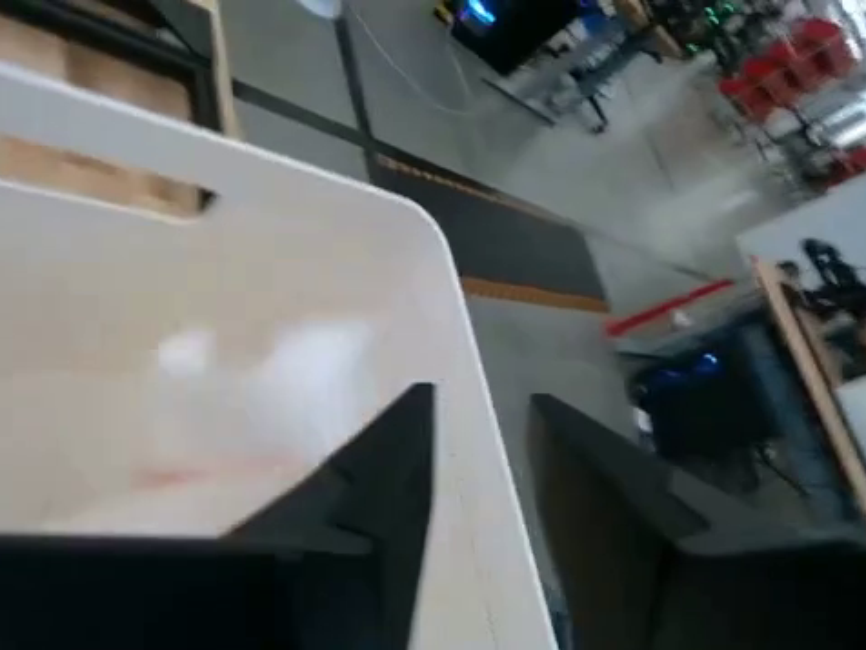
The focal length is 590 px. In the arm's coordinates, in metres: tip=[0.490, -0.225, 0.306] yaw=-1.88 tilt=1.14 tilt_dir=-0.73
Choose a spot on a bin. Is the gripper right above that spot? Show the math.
Bin: pixel (111, 274)
Where the gripper would land: (37, 619)
Error right in the picture ≈ -0.041 m (as if seen from straight overhead; perspective puts the point's pixel right of the landing spot)
Error up in the picture ≈ 0.128 m
Picture right, in the arm's axes = (cos(yaw), sin(yaw)) = (cos(-1.88), sin(-1.88)) = (-0.304, -0.953)
Picture up, in the arm's axes = (-sin(yaw), cos(yaw)) = (0.953, -0.304)
Move = error right · picture right + error up · picture up = -0.041 · (-0.304, -0.953) + 0.128 · (0.953, -0.304) = (0.134, 0.000) m
Target = tip + move = (0.490, -0.225) + (0.134, 0.000) = (0.624, -0.225) m
Length of the move = √(0.134² + 0.000²) = 0.134 m
Lined up (within 0.02 m)? 0.134 ≥ 0.02, so no
